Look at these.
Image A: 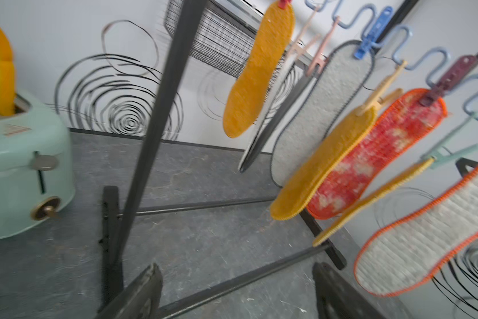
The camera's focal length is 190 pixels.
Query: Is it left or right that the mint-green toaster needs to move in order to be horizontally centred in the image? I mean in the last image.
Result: Right
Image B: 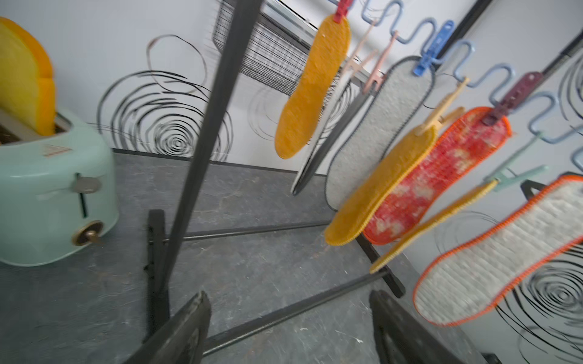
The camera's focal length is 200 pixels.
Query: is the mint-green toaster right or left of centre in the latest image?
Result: Left
